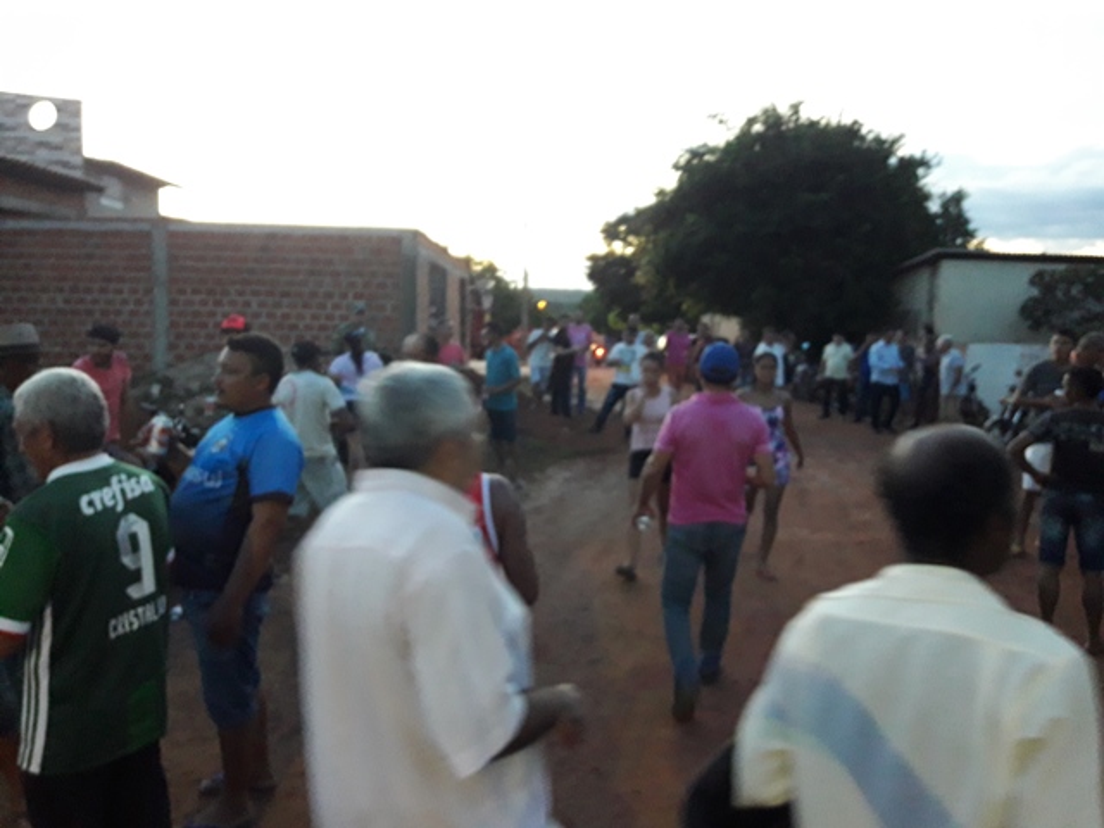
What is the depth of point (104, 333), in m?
7.030
